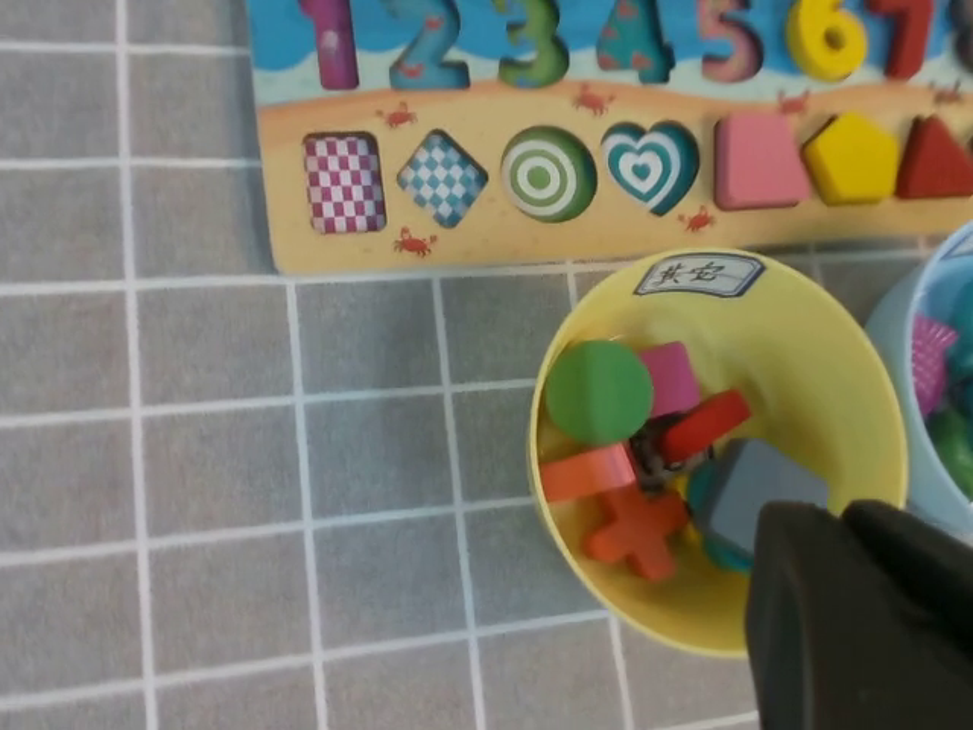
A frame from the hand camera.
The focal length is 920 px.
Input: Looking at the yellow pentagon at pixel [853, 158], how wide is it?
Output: About 36 mm, judging by the image.
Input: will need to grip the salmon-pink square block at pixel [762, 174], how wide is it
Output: Just about 32 mm.
